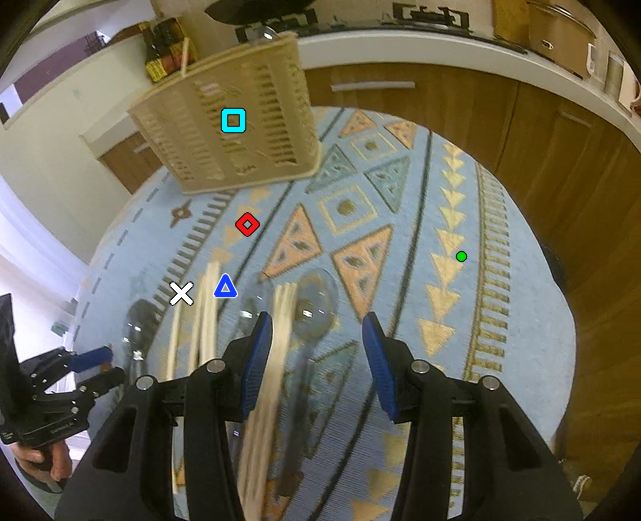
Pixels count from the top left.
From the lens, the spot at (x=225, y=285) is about 20 centimeters away.
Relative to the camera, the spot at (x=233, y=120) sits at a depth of 19 centimeters.
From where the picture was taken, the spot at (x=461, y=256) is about 18 centimeters away.
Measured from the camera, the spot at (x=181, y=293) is 21 centimeters away.
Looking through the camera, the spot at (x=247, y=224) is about 23 centimeters away.
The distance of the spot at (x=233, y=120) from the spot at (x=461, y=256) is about 23 centimeters.
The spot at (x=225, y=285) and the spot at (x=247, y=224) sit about 7 centimeters from each other.
